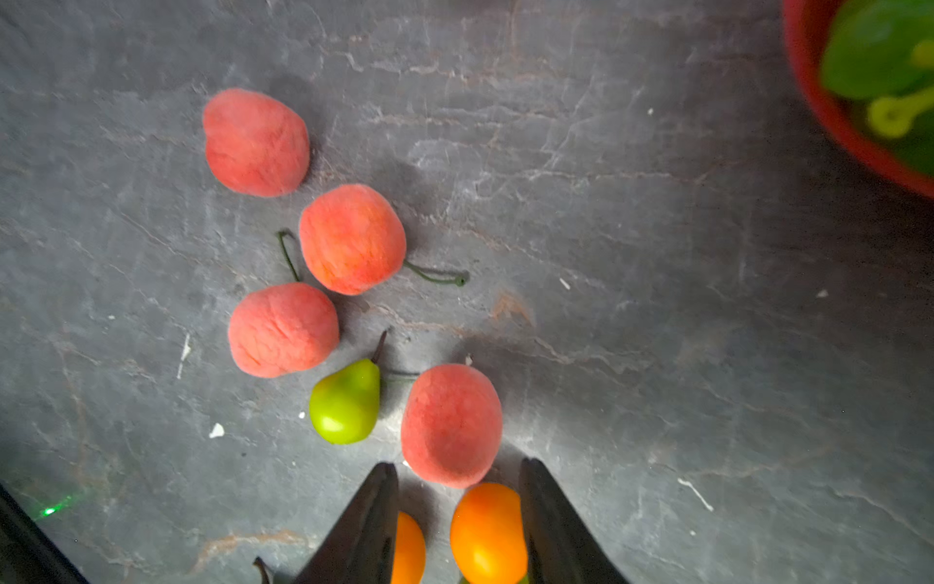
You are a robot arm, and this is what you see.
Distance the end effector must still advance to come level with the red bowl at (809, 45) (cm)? 3.2 centimetres.
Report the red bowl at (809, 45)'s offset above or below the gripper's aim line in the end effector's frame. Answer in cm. Up 10.1 centimetres.
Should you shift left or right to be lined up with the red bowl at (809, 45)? Right.
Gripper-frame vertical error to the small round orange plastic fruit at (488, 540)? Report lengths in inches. Down 1.8 inches.
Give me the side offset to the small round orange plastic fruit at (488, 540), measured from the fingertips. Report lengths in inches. Right 0.5 inches.
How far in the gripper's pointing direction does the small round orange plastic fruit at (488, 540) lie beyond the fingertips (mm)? 8 millimetres.
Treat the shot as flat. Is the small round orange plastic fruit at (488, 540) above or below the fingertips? Below.
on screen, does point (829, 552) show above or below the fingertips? Below.
